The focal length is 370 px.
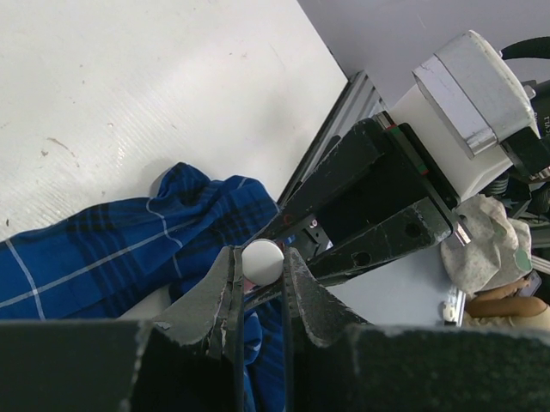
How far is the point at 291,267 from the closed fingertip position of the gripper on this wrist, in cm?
3.6

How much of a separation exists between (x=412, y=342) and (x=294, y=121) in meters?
0.57

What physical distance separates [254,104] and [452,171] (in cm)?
38.8

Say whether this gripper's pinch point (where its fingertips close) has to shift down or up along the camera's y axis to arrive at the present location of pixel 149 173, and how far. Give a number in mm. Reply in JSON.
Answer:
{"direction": "up", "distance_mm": 54}

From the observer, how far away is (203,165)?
1.474 feet

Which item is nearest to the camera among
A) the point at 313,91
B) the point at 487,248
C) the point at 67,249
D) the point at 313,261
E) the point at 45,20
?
the point at 313,261

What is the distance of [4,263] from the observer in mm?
253

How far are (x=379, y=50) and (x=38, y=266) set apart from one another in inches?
27.28

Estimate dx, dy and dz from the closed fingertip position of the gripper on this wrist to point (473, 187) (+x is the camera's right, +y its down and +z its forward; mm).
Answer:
(98, -29, 30)

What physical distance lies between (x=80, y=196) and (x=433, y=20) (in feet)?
2.11

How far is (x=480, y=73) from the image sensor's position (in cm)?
13.3

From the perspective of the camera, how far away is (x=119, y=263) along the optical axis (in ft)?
1.03

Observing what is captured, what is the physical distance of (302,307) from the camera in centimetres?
8.4

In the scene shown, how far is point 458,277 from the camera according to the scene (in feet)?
2.78

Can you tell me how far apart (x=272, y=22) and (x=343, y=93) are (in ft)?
0.68

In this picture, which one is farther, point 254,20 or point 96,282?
point 254,20

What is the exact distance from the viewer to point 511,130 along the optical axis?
132 millimetres

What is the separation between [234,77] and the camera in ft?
1.68

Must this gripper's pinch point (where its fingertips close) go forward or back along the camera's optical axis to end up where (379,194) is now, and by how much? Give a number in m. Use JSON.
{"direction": "forward", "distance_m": 0.056}

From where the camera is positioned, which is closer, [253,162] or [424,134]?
[424,134]

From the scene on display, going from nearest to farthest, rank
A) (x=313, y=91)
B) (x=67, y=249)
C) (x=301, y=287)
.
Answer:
(x=301, y=287), (x=67, y=249), (x=313, y=91)

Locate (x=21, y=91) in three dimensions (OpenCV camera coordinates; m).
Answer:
(-0.226, -0.102, 0.325)

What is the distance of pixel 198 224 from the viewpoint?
368mm

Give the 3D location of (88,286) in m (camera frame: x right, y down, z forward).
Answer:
(-0.148, 0.064, 0.293)

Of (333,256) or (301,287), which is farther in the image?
(333,256)

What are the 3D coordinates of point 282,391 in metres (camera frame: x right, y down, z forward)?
(0.006, 0.162, 0.323)

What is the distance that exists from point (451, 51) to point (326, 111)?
1.735 feet
